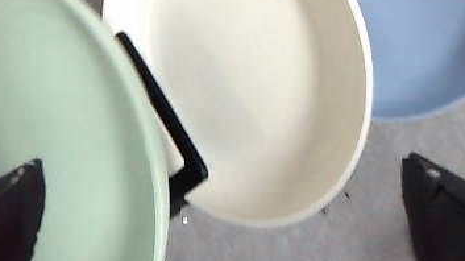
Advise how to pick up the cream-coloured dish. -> Grip it by its raised rim and keep it level as you lift.
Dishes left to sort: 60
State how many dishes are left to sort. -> There are 60 dishes left to sort.
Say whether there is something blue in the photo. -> Yes, there is.
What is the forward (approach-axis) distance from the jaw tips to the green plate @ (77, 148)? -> Around 14.8 centimetres.
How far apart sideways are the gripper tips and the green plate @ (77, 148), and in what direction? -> Left: 7.3 centimetres.
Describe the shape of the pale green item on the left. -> It is rounded, with a smoothly curved rim.
